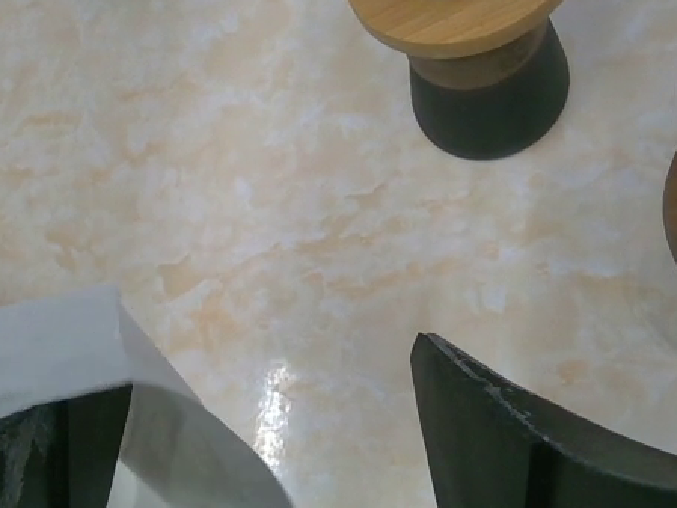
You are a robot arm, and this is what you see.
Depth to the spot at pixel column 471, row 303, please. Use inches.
13.7 in
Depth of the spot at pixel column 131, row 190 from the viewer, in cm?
45.3 cm
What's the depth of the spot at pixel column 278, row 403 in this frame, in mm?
371 mm
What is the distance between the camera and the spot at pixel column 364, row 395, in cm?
35.4 cm
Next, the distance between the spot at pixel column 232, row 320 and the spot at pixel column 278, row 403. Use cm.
6.5 cm
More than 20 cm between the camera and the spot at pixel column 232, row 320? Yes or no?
yes
